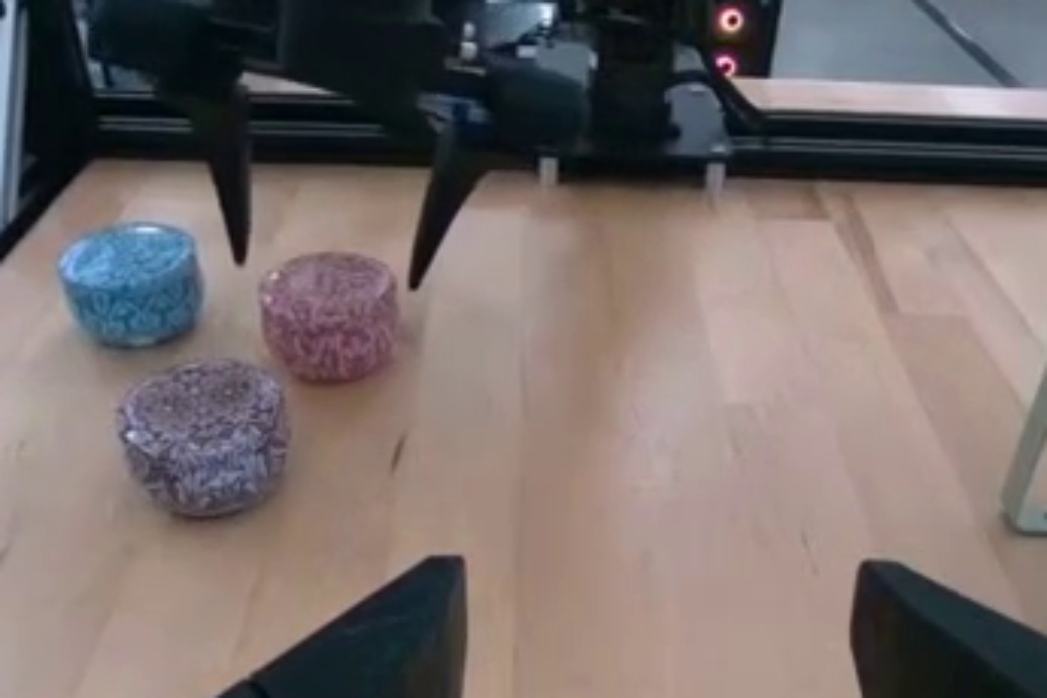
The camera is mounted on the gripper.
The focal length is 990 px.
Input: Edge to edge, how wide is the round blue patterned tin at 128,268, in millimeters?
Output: Roughly 57 millimeters
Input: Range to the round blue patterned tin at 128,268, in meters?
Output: Roughly 0.455 meters
